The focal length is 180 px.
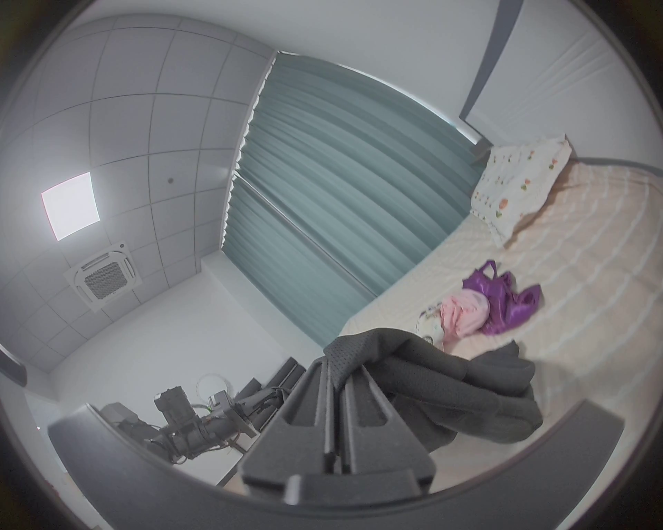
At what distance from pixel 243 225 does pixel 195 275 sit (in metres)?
1.56

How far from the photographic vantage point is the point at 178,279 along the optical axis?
2.64 m

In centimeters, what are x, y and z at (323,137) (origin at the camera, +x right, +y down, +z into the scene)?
(-7.3, -122.8, 150.1)

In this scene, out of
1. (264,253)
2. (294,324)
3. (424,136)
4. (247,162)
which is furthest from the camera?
(294,324)

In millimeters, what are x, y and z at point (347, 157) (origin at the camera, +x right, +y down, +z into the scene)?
(153, -992, 1498)

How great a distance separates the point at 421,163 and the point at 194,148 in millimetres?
2341

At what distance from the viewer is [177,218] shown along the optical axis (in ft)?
6.28

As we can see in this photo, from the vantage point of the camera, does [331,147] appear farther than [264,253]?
No

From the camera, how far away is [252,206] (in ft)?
7.59

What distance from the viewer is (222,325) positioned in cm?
267.1

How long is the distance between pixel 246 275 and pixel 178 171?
205.4 cm

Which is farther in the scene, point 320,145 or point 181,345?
point 181,345

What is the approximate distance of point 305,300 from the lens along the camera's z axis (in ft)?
8.60

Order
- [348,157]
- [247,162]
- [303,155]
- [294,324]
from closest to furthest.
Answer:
[348,157] → [303,155] → [247,162] → [294,324]

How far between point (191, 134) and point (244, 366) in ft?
10.54

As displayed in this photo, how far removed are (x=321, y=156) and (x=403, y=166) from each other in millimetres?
790

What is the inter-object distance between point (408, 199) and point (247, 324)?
3037 mm

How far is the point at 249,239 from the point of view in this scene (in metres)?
2.65

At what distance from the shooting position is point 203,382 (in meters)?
2.01

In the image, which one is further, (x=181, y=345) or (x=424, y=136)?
(x=181, y=345)

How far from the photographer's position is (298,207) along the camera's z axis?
6.456ft

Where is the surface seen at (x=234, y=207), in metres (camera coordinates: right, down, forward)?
(-1.494, -0.894, 2.510)

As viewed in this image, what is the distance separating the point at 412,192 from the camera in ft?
4.54
